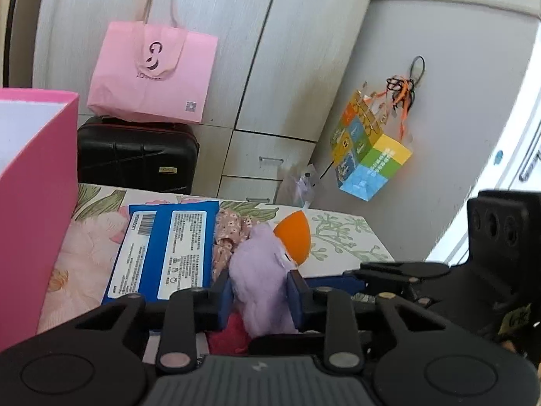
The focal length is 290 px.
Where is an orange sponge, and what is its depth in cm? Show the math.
Location: (292, 231)
Edge pixels: (285, 217), (309, 252)
Size in pixels = sqrt((309 - 285)**2 + (252 - 217)**2) = 42 px
Actual size ~ 3.9 cm
Distance from the camera = focal length * actual size / size in pixels = 290 * 3.9 / 42 = 26.9 cm
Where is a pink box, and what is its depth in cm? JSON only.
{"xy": [17, 137], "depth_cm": 19.1}
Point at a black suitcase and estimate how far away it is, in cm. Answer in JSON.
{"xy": [148, 156], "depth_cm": 68.1}
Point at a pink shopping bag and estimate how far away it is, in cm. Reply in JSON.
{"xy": [152, 73], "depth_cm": 65.1}
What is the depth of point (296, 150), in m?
1.10
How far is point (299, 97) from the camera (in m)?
0.96
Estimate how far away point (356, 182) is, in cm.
71.7
